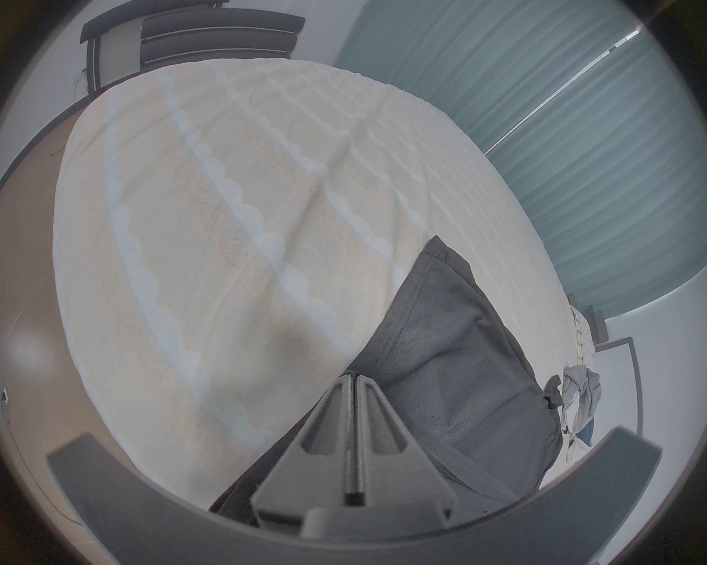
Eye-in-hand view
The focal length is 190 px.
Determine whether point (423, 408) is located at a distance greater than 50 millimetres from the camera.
Yep
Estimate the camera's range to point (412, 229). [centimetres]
19.4 centimetres
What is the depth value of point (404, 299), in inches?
6.0 inches
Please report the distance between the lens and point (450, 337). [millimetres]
152 millimetres
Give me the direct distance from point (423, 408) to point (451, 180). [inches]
14.8 inches
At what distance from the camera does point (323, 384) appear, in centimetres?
10.5 centimetres
